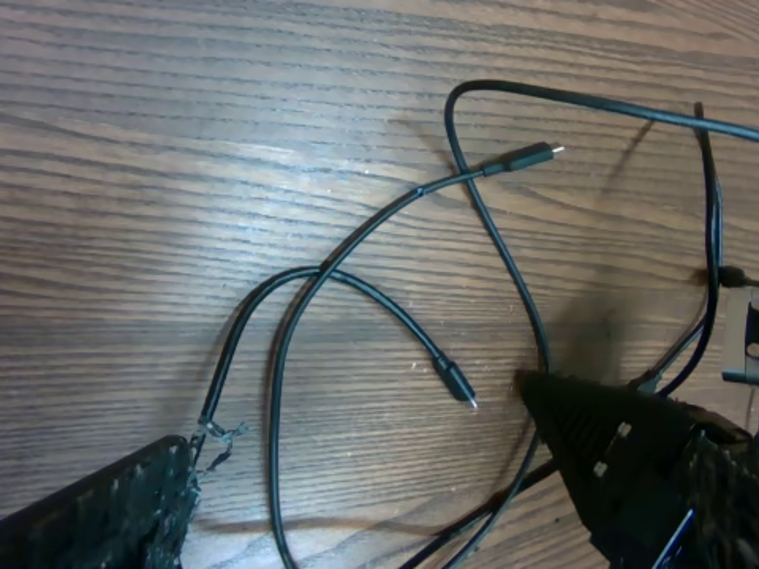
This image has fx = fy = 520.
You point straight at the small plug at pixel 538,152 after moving 0.047 m to the right and 0.016 m up.
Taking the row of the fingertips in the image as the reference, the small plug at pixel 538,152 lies above it.
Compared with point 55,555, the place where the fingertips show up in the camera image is higher.
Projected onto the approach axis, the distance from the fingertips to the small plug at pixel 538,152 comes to 0.205 m.
